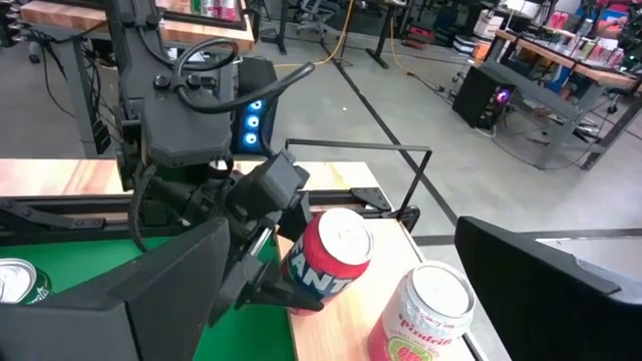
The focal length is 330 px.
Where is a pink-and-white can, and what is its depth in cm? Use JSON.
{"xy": [426, 311], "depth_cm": 25.8}
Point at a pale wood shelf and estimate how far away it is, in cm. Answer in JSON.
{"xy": [346, 186], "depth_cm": 63.6}
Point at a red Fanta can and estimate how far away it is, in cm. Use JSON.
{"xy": [331, 257], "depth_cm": 26.5}
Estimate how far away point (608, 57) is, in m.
2.383
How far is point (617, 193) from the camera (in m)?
2.612
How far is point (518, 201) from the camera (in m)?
2.239
